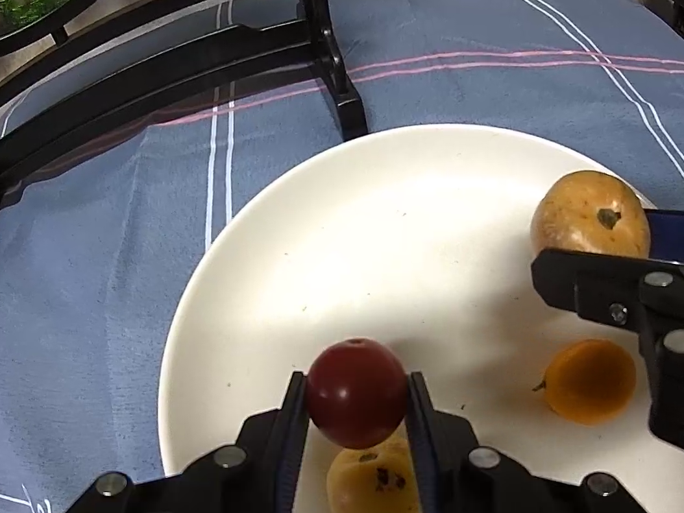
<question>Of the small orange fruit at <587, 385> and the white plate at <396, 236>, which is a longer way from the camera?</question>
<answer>white plate</answer>
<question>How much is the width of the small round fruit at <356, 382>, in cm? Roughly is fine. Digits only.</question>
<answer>3</answer>
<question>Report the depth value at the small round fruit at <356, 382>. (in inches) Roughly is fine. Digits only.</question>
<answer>4</answer>
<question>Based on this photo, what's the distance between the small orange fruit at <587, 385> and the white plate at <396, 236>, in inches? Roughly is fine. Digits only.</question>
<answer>4</answer>
